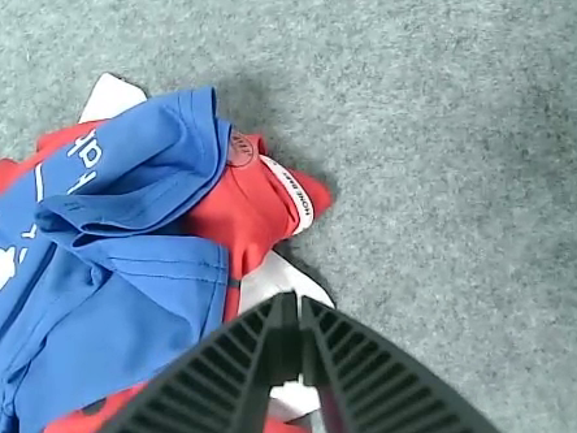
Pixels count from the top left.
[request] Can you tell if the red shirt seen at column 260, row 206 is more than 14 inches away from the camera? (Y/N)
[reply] N.
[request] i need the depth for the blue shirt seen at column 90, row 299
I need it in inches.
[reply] 11.2 inches.
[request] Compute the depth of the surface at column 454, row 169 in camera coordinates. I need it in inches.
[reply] 11.9 inches.
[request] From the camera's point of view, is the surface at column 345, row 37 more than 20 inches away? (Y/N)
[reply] N.
